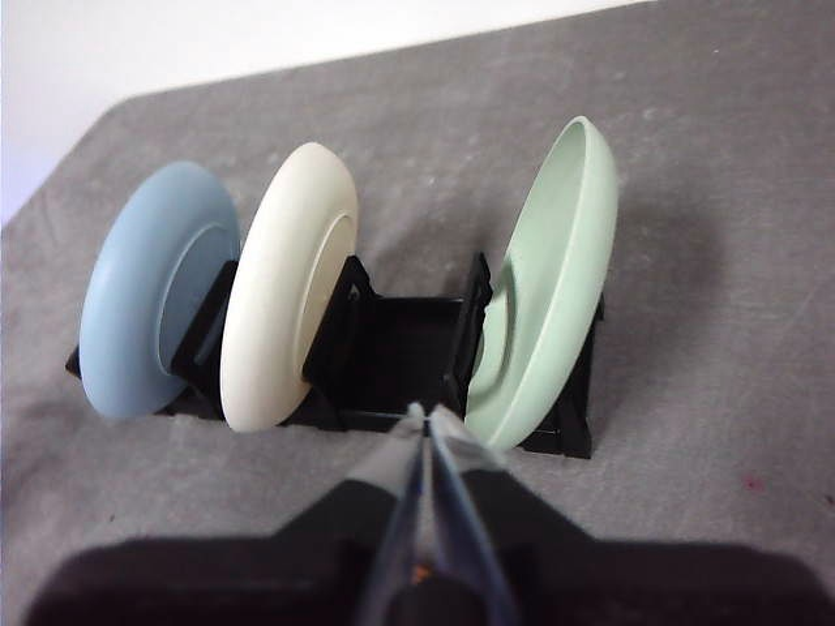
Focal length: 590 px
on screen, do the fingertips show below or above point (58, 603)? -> In the shot, the fingertips are above point (58, 603).
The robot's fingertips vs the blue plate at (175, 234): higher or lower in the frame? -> The robot's fingertips are lower in the frame.
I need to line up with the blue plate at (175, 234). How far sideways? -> Just about 16.6 centimeters left.
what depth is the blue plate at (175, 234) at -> 38.9 centimeters or so.
